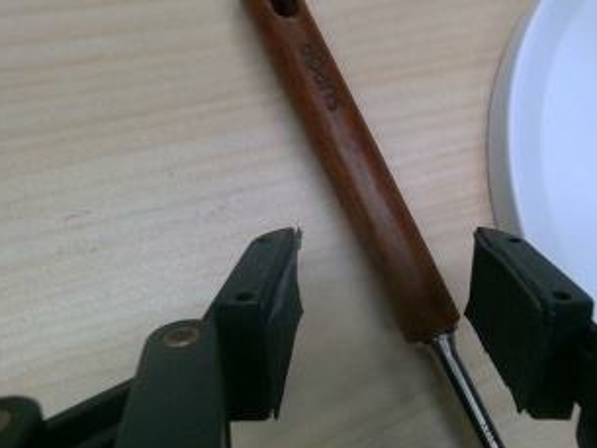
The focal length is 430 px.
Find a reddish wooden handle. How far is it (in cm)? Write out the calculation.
Location: (351, 157)
Edge pixels: (327, 174), (378, 149)
Apparent size = sqrt((378 - 327)^2 + (174 - 149)^2) = 57 px
Actual size ≈ 1.6 cm
Distance from the camera = focal length * actual size / apparent size = 430 * 1.6 / 57 = 12.1 cm
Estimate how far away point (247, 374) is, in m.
0.071
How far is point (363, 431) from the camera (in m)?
0.123
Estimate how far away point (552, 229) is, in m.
0.129
